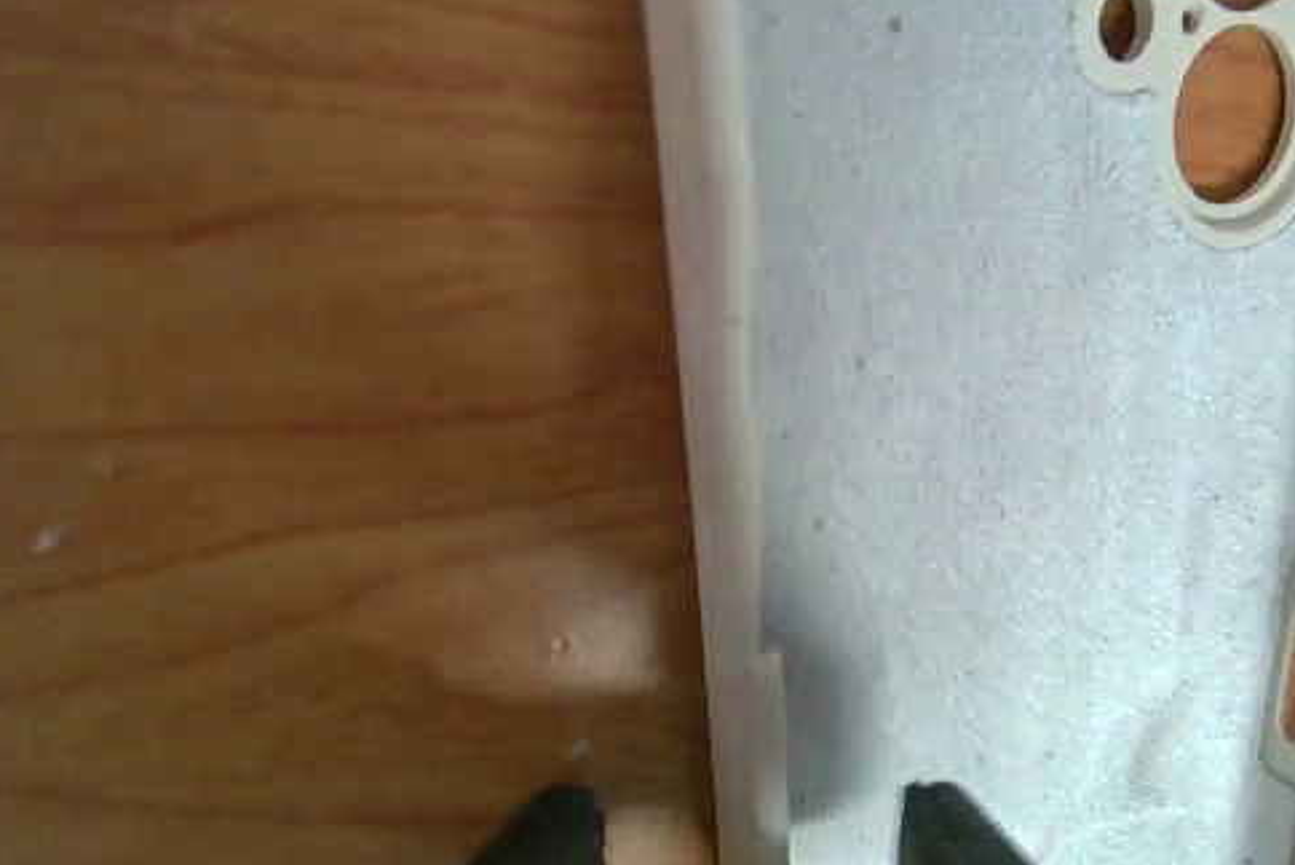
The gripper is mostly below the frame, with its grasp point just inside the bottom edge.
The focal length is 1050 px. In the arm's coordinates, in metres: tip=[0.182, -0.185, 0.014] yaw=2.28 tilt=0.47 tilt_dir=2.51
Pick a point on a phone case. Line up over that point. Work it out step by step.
Phone case: at (1039, 413)
Spot straight below the gripper: (733, 825)
Error right in the image ≈ 0.035 m
Error up in the image ≈ 0.035 m
Image right, in the arm's axes = (cos(yaw), sin(yaw)) = (cos(2.28), sin(2.28)) = (-0.651, 0.759)
Image up, in the arm's axes = (-sin(yaw), cos(yaw)) = (-0.759, -0.651)
Move = error right × image right + error up × image up = 0.035 × (-0.651, 0.759) + 0.035 × (-0.759, -0.651) = (-0.049, 0.004) m
New position = tip + move = (0.182, -0.185) + (-0.049, 0.004) = (0.133, -0.181) m
Distance to move = √((-0.049)² + 0.004²) = 0.049 m
Lined up before the move (within 0.02 m)? 0.049 ≥ 0.02, so no
